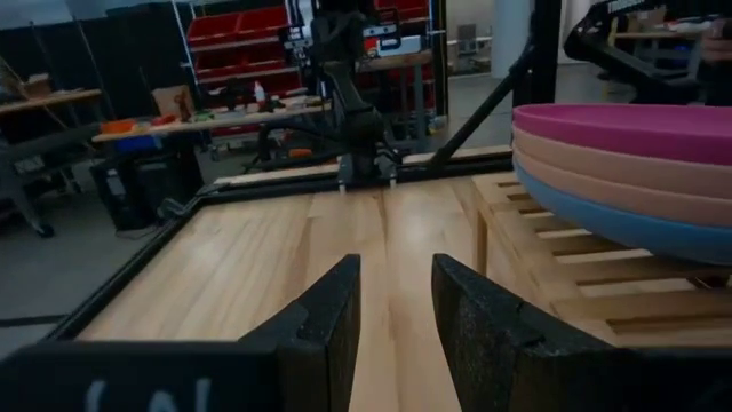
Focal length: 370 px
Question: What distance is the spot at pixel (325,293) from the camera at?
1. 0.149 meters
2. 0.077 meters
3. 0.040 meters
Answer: 2. 0.077 meters

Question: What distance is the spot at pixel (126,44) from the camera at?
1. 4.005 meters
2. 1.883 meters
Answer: 1. 4.005 meters

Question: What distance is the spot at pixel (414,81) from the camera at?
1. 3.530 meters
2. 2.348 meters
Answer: 1. 3.530 meters

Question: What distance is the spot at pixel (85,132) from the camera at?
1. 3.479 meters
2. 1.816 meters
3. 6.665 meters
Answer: 1. 3.479 meters

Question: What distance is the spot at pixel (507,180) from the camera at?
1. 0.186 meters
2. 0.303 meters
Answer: 2. 0.303 meters

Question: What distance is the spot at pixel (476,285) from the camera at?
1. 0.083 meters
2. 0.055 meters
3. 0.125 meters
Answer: 1. 0.083 meters

